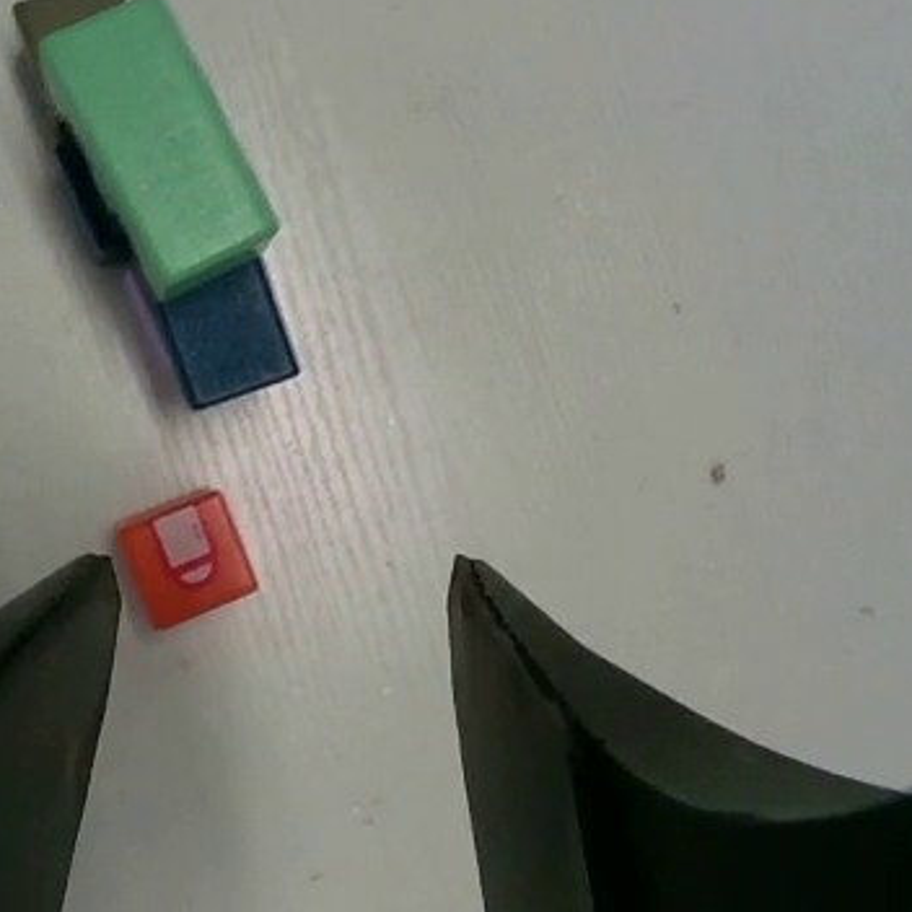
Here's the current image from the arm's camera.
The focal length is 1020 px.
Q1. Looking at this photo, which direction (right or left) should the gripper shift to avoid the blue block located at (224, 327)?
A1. Right

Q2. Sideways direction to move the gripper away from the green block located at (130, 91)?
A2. Right

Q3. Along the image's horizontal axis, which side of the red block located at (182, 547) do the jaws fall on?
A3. Right

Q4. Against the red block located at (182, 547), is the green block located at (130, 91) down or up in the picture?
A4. Up

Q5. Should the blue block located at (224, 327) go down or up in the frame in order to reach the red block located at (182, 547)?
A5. Down

